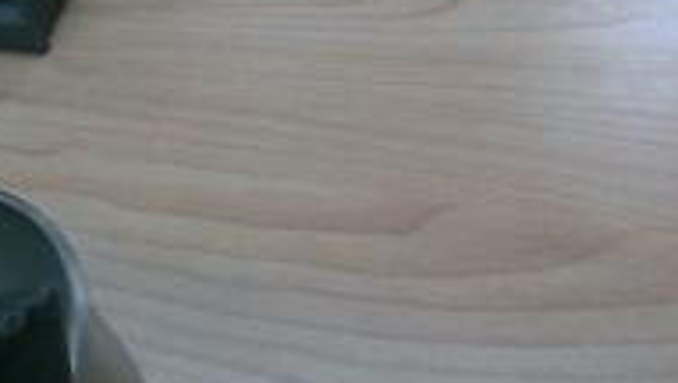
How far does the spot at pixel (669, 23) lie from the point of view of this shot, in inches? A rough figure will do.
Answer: 10
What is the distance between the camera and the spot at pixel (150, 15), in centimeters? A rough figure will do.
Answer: 31
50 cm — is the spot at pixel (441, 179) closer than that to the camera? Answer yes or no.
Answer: Yes
